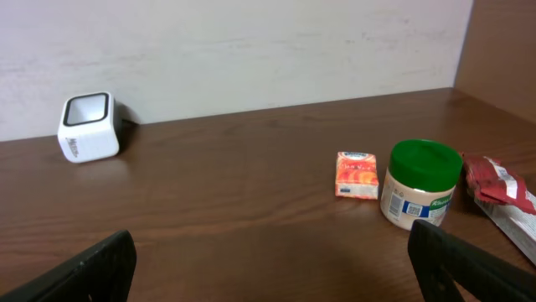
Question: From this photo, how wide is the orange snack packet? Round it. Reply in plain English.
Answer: Just about 5 cm.

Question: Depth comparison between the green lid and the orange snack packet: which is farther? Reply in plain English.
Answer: The orange snack packet is further.

